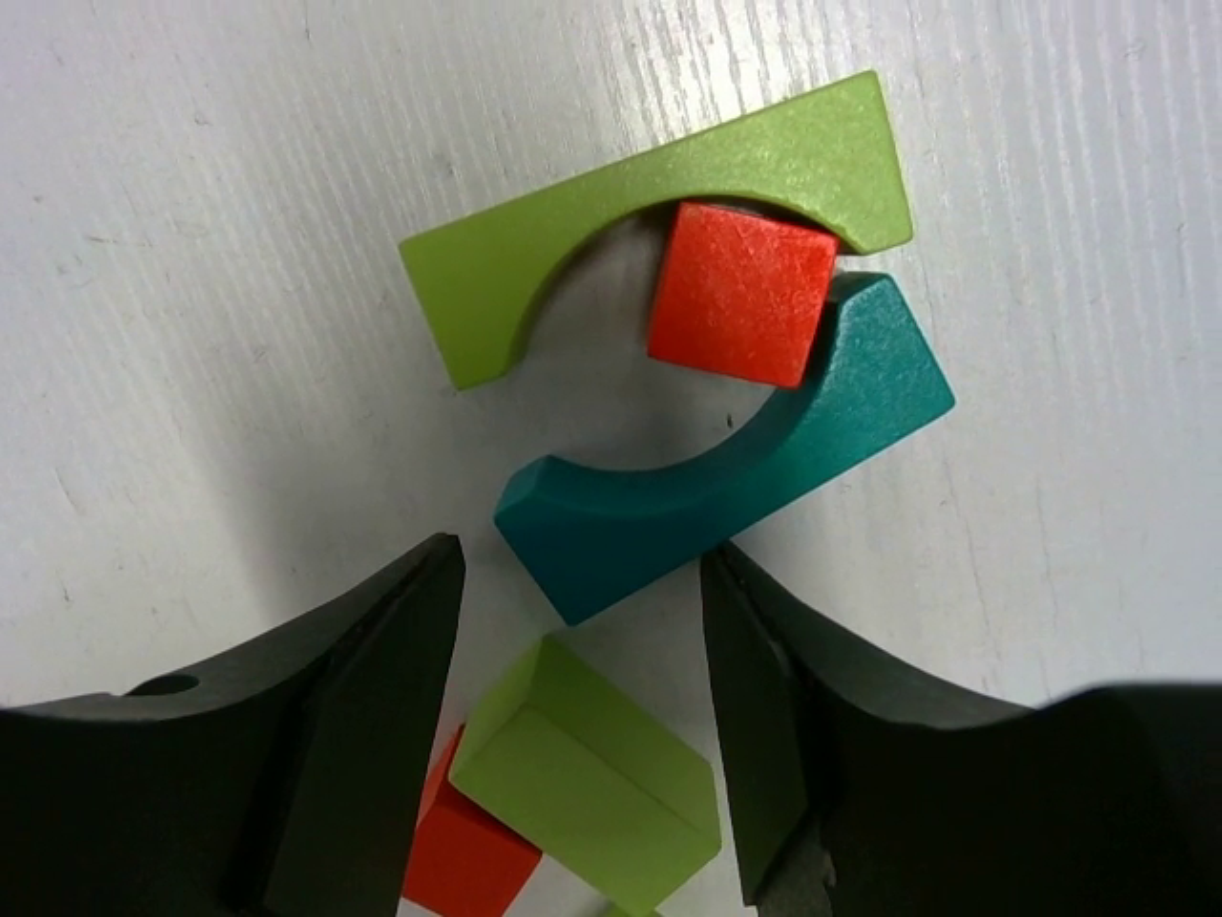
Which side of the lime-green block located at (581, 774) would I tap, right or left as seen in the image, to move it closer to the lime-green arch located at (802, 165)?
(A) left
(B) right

(A)

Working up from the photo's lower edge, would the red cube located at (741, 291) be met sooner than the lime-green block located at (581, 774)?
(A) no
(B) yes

(A)

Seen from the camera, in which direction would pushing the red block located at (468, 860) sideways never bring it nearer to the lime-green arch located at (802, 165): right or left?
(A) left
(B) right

(A)

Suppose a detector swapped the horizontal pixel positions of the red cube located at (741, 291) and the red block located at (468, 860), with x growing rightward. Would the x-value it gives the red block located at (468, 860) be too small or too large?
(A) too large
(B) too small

(A)

